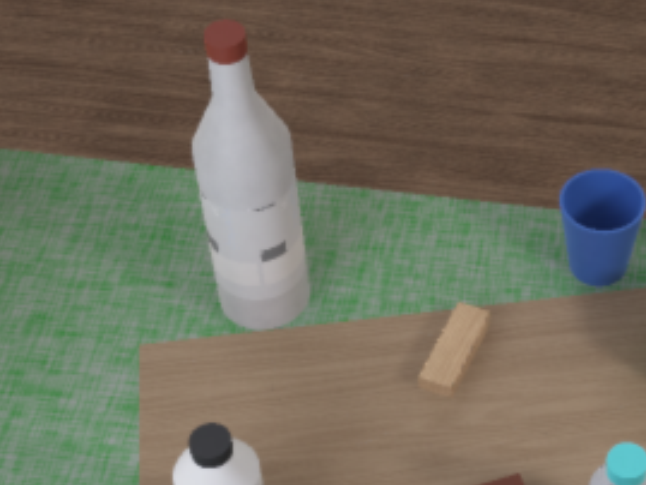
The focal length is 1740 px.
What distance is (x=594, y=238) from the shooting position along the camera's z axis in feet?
4.668

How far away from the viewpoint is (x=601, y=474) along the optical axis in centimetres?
124.3

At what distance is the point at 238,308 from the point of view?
1.467 m

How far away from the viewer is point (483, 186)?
8.938 feet

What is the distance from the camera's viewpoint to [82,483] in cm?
139.6

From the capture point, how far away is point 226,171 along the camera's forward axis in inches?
52.71

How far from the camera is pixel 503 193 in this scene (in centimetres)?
271.2

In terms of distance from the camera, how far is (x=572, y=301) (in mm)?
1474

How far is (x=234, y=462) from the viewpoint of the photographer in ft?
4.134
